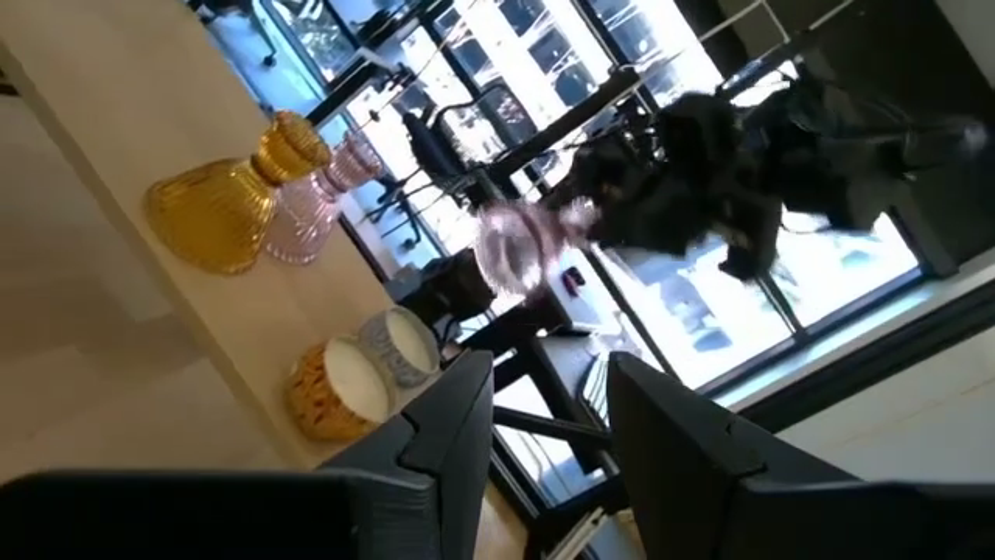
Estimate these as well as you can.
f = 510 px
how far ahead of the gripper tips is the blue-patterned candle cup along its axis
A) 13.2cm
B) 22.8cm
C) 7.7cm
B

distance left right from fingers to the blue-patterned candle cup?
A) 8.7cm left
B) 8.7cm right
A

